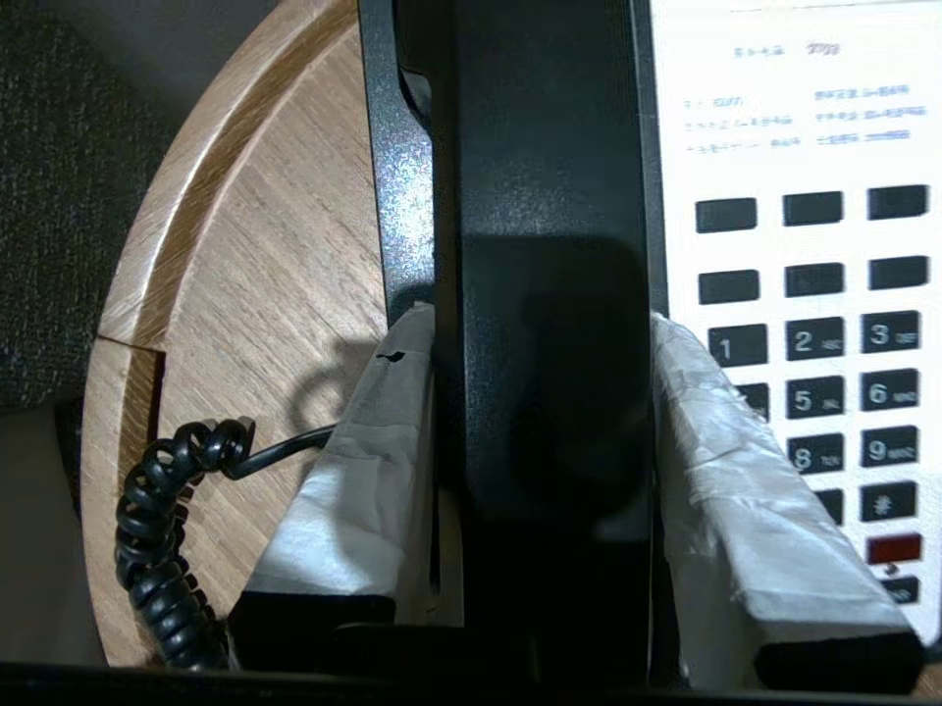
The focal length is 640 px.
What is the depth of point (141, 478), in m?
0.19
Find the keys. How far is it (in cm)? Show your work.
Location: (833, 392)
Endpoints: (787, 399), (842, 394)
Span in the image = √((842 - 787)² + (399 - 394)²) = 55 px
Actual span ≈ 1.5 cm
Depth = focal length × actual span / span in the image = 640 × 1.5 / 55 = 17.5 cm
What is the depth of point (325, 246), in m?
0.20
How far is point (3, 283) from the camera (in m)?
0.34
